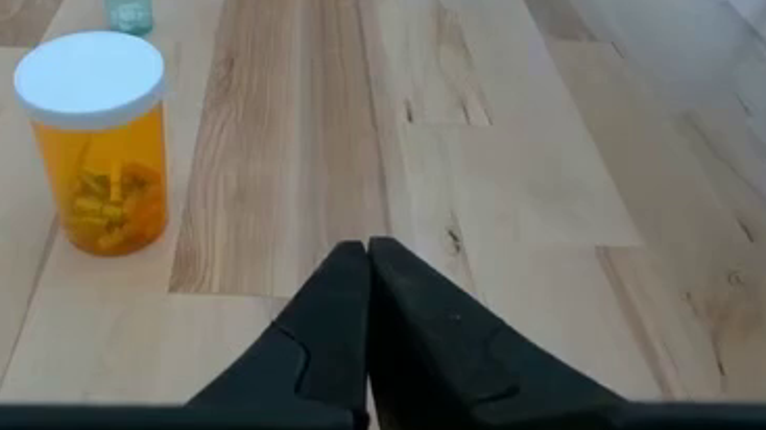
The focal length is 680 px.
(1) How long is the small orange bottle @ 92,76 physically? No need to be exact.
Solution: 75 millimeters
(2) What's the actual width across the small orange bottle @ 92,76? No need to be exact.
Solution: 38 millimeters
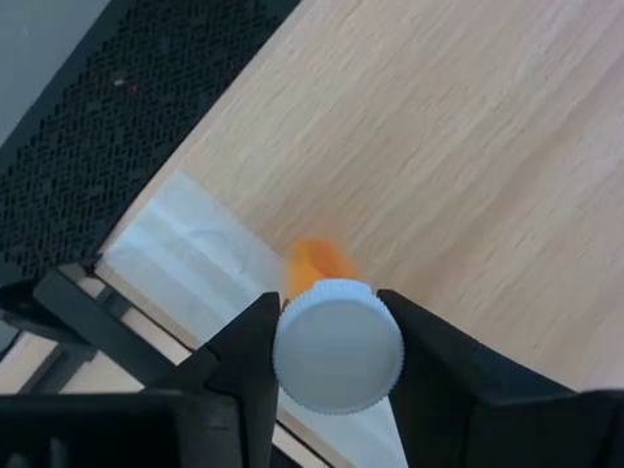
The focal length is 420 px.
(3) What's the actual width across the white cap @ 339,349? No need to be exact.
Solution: 26 millimeters
